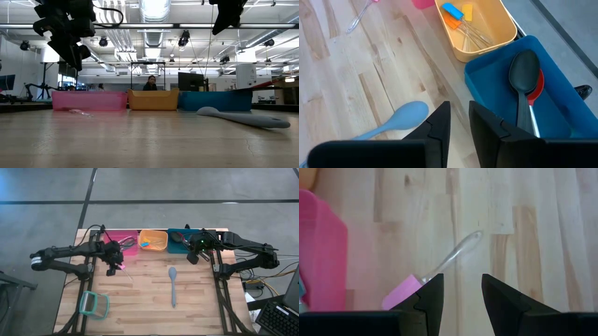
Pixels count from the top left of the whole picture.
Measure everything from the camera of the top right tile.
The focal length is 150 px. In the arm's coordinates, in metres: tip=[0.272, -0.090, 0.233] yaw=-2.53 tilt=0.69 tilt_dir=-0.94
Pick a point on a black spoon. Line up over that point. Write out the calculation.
Black spoon: pixel (523, 79)
Going straight down, the gripper lands at: (453, 126)
Gap right in the image ≈ 0.156 m
Gap up in the image ≈ 0.101 m
Image right, in the arm's axes = (cos(yaw), sin(yaw)) = (cos(-2.53), sin(-2.53)) = (-0.819, -0.574)
Image up, in the arm's axes = (-sin(yaw), cos(yaw)) = (0.574, -0.819)
Move = gap right × image right + gap up × image up = 0.156 × (-0.819, -0.574) + 0.101 × (0.574, -0.819) = (-0.070, -0.172) m
Goal = tip + move = (0.272, -0.090) + (-0.070, -0.172) = (0.202, -0.262) m
Distance to move = √((-0.070)² + (-0.172)²) = 0.186 m
Lined up to begin with (within 0.02 m)? 0.186 ≥ 0.02, so no
